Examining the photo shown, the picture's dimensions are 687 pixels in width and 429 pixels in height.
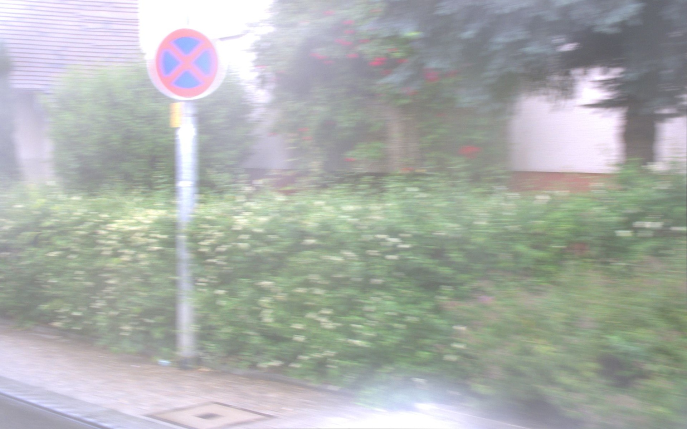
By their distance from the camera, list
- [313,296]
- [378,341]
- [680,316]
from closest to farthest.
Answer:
[680,316], [378,341], [313,296]

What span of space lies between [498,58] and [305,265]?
3131 mm

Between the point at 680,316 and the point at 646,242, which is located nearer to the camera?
the point at 680,316

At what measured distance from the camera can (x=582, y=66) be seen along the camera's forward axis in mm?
11917

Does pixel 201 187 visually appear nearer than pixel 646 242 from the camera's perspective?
No

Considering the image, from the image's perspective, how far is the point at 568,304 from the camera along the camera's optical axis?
7.02 m

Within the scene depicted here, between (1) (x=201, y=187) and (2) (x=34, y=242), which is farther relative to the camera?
(1) (x=201, y=187)

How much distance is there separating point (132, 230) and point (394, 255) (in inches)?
139

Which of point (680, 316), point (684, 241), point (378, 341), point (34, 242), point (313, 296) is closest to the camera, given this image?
point (680, 316)

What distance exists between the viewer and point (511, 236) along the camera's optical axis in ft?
24.7

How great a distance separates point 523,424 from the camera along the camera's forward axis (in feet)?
23.9

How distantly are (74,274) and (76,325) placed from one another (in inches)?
23.3

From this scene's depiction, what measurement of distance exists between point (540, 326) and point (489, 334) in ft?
1.04

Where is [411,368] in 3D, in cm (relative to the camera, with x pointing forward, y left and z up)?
(799, -46, -103)

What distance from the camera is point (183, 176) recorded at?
18.9 meters

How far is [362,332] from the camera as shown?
8.40m

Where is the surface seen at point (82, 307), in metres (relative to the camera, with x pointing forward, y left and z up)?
(11.98, 2.53, -0.95)

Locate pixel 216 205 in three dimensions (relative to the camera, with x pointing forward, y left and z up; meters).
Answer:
(19.53, 1.99, 0.08)

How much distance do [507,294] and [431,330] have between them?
676 millimetres

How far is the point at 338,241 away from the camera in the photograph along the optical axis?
27.7 feet

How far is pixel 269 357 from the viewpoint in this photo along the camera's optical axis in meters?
9.64

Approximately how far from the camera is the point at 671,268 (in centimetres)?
701

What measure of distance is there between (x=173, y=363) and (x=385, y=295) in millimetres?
2860
